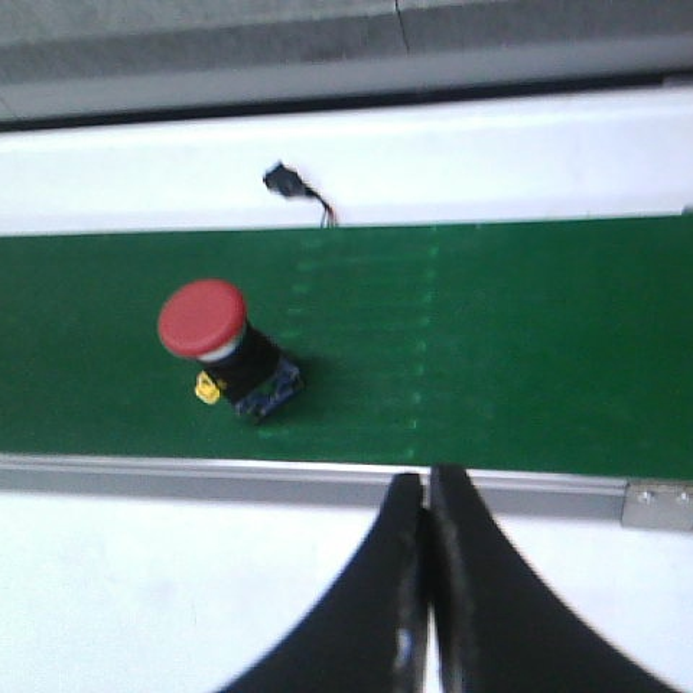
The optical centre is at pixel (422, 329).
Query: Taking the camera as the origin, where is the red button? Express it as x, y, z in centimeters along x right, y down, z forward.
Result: (-9.4, -0.5, 30.7)
